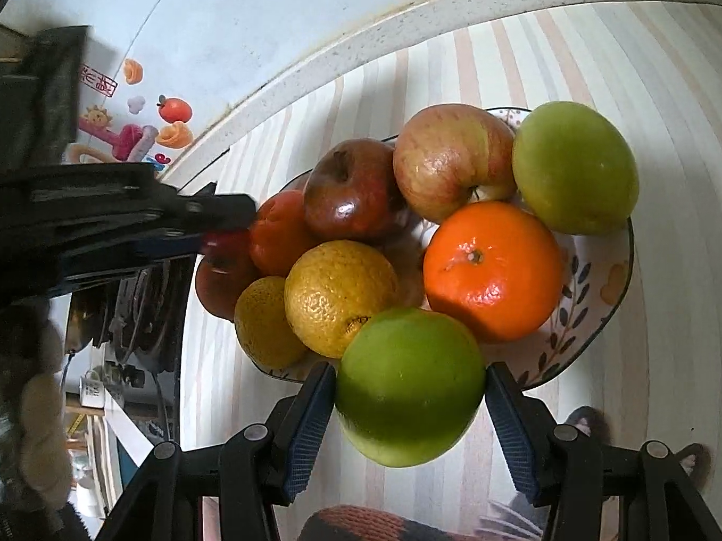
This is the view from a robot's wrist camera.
True or false: from the camera, it is false that the green apple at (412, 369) is left of the small red tomato at (173, 110)?
Options: true | false
true

Which side of the small red tomato at (173, 110) is the midpoint between the small red tomato at (173, 110) and the orange at (492, 264), left or right?
Options: left | right
right

If you rotated this photo by 180 degrees, would the green apple be the lower of the two, compared with the orange at (492, 264)?
Options: no | yes
no

